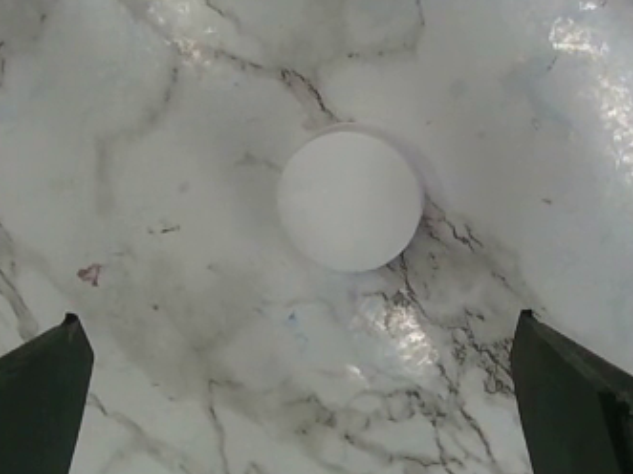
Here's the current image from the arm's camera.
pixel (x=152, y=291) distance from lens: 23.1 cm.
pixel (x=442, y=366) z-depth: 22.0 cm.
point-to-point distance pixel (x=92, y=161)–pixel (x=528, y=379): 14.3 cm.
